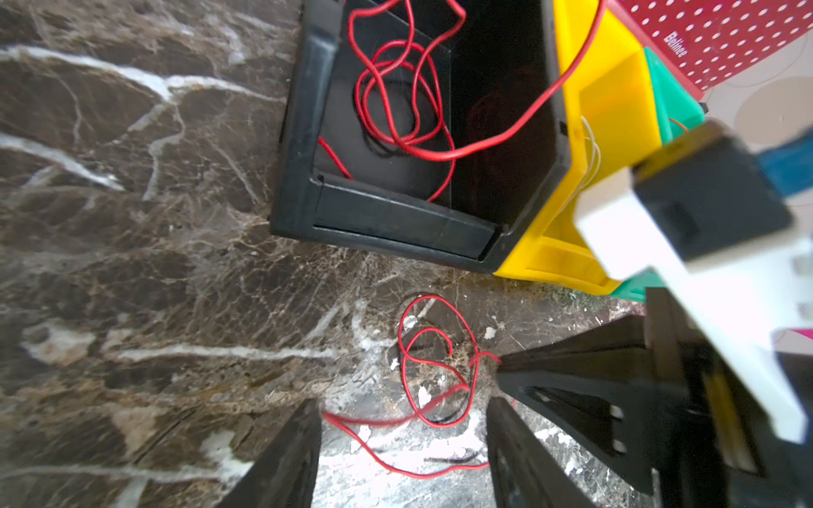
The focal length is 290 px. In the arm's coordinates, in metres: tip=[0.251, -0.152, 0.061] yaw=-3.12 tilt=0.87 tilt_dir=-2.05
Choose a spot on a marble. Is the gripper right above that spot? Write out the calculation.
Marble: pixel (179, 321)
Where the gripper would land: (349, 389)
Error right in the picture ≈ -0.071 m
Error up in the picture ≈ 0.029 m
Picture right, in the arm's axes = (cos(yaw), sin(yaw)) = (cos(-3.12), sin(-3.12)) = (-1.000, -0.022)
Picture up, in the arm's axes = (-sin(yaw), cos(yaw)) = (0.022, -1.000)
Move = error right × picture right + error up × picture up = -0.071 × (-1.000, -0.022) + 0.029 × (0.022, -1.000) = (0.072, -0.027) m
Target = tip + move = (0.251, -0.152) + (0.072, -0.027) = (0.323, -0.179) m
Length of the move = √(0.072² + (-0.027)²) = 0.077 m
Lined up (within 0.02 m)? 0.077 ≥ 0.02, so no
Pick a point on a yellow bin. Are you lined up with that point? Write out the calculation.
Yellow bin: pixel (608, 90)
Where the gripper would land: (349, 389)
Error right in the picture ≈ 0.186 m
Error up in the picture ≈ 0.201 m
Picture right, in the arm's axes = (cos(yaw), sin(yaw)) = (cos(-3.12), sin(-3.12)) = (-1.000, -0.022)
Picture up, in the arm's axes = (-sin(yaw), cos(yaw)) = (0.022, -1.000)
Move = error right × picture right + error up × picture up = 0.186 × (-1.000, -0.022) + 0.201 × (0.022, -1.000) = (-0.182, -0.205) m
Target = tip + move = (0.251, -0.152) + (-0.182, -0.205) = (0.069, -0.357) m
Length of the move = √((-0.182)² + (-0.205)²) = 0.274 m
Lined up (within 0.02 m)? 0.274 ≥ 0.02, so no
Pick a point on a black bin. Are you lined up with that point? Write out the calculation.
Black bin: pixel (498, 62)
Where the gripper would land: (349, 389)
Error right in the picture ≈ 0.066 m
Error up in the picture ≈ 0.170 m
Picture right, in the arm's axes = (cos(yaw), sin(yaw)) = (cos(-3.12), sin(-3.12)) = (-1.000, -0.022)
Picture up, in the arm's axes = (-sin(yaw), cos(yaw)) = (0.022, -1.000)
Move = error right × picture right + error up × picture up = 0.066 × (-1.000, -0.022) + 0.170 × (0.022, -1.000) = (-0.062, -0.171) m
Target = tip + move = (0.251, -0.152) + (-0.062, -0.171) = (0.189, -0.323) m
Length of the move = √((-0.062)² + (-0.171)²) = 0.182 m
Lined up (within 0.02 m)? 0.182 ≥ 0.02, so no
